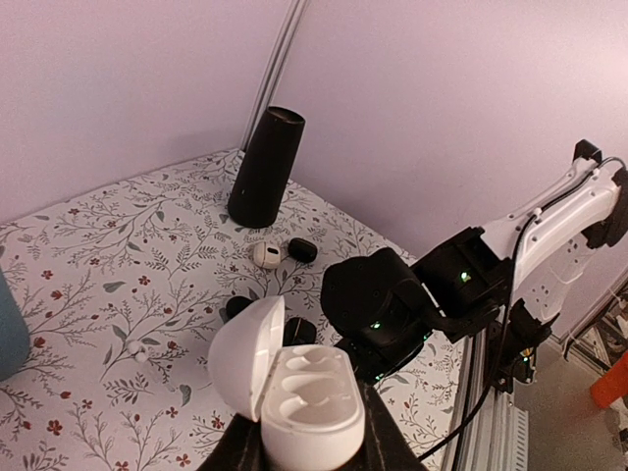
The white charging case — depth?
The camera is 0.075 meters from the white charging case.

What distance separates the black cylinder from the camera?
I'd say 0.557 meters.

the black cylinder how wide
Best guess: 0.083 meters.

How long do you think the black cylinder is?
Maybe 0.221 meters.

